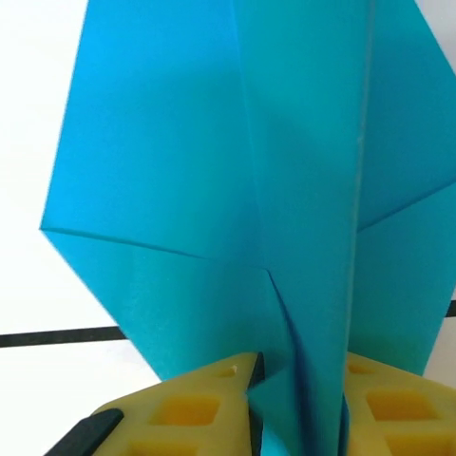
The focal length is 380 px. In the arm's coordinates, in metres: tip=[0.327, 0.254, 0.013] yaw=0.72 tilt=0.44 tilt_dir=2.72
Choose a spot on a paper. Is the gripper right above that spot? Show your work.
Paper: pixel (276, 166)
Where the gripper would land: (292, 370)
Gap right in the image ≈ 0.000 m
Gap up in the image ≈ 0.050 m
Image right, in the arm's axes = (cos(yaw), sin(yaw)) = (cos(0.72), sin(0.72)) = (0.752, 0.659)
Image up, in the arm's axes = (-sin(yaw), cos(yaw)) = (-0.659, 0.752)
Move = gap right × image right + gap up × image up = 0.000 × (0.752, 0.659) + 0.050 × (-0.659, 0.752) = (-0.033, 0.038) m
Target = tip + move = (0.327, 0.254) + (-0.033, 0.038) = (0.294, 0.292) m
Distance to move = √((-0.033)² + 0.038²) = 0.050 m
Lined up (within 0.02 m)? 0.050 ≥ 0.02, so no
